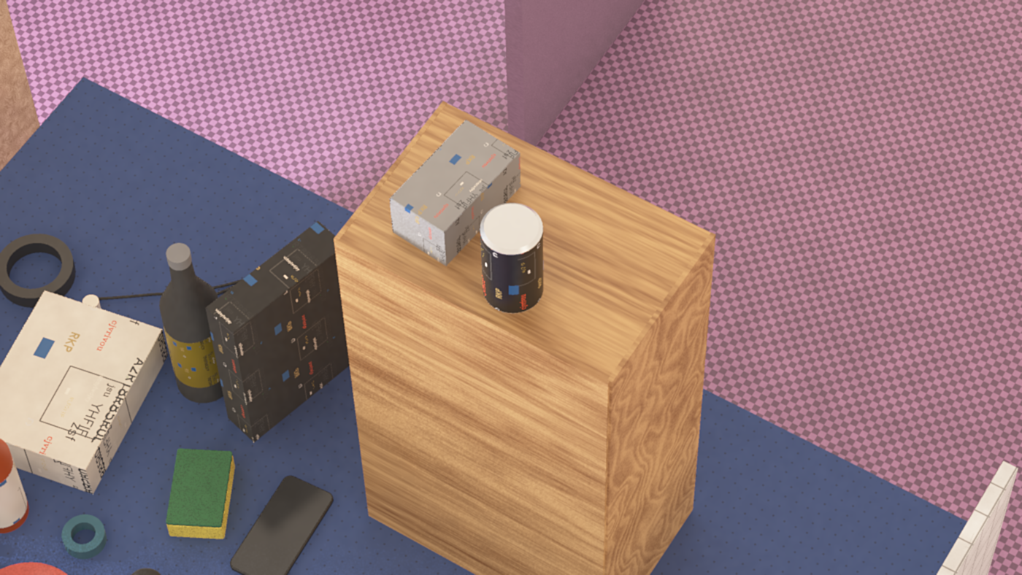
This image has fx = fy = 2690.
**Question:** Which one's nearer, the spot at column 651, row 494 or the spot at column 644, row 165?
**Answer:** The spot at column 651, row 494.

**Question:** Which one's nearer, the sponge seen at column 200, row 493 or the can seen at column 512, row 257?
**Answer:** The can.

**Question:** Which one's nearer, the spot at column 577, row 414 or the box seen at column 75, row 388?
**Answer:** The spot at column 577, row 414.

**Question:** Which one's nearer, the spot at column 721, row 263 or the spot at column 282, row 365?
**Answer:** The spot at column 282, row 365.

